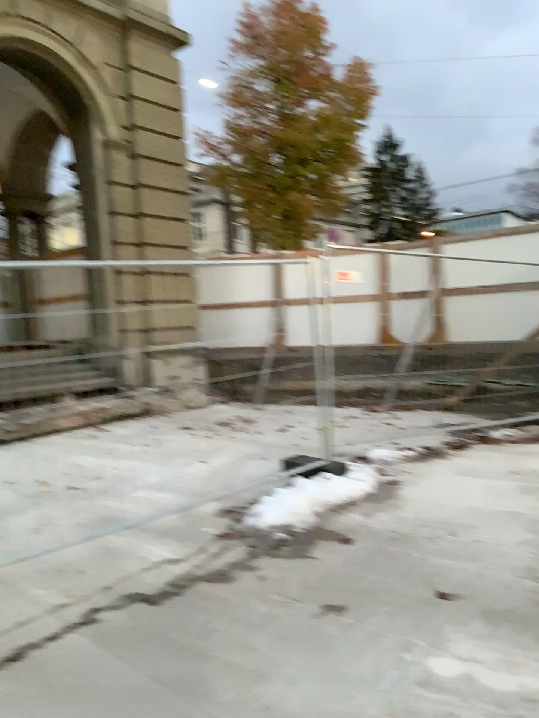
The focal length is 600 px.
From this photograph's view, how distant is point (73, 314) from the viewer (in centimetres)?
392

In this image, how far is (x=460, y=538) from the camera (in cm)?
373

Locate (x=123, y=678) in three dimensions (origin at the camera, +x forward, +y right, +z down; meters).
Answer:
(2.57, -0.62, 1.41)

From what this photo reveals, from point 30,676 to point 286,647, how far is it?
1.14 m

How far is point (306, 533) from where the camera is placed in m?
4.03

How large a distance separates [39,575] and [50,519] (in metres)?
0.87

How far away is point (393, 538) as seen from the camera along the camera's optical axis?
3.82 m

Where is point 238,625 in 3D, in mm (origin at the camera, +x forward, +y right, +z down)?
(2920, -145, 1344)

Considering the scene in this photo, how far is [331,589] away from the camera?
322cm

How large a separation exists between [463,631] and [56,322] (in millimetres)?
2910

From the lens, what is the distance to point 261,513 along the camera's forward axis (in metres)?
4.32

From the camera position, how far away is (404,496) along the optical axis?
458cm

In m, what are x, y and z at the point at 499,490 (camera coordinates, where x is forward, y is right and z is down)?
(4.53, 1.76, 1.06)

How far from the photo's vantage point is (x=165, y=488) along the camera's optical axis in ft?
15.5

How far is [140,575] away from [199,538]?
61 cm

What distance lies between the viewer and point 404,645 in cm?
263
